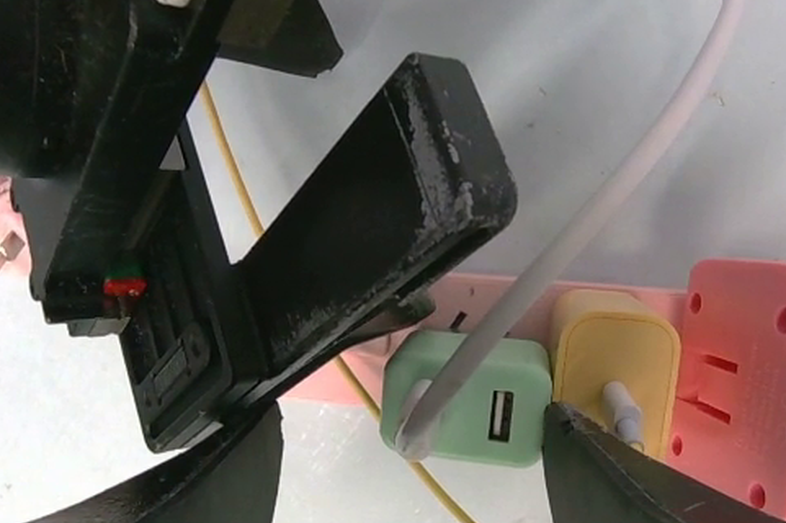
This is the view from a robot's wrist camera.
From the wrist camera view, how far is the yellow plug at [607, 337] from the fingertips? (in inches) -> The yellow plug at [607, 337] sits 1.9 in from the gripper's fingertips.
how much distance between gripper fingers and the green charger at [491, 424]
(in inches) -> The gap from the gripper tips to the green charger at [491, 424] is around 0.8 in.
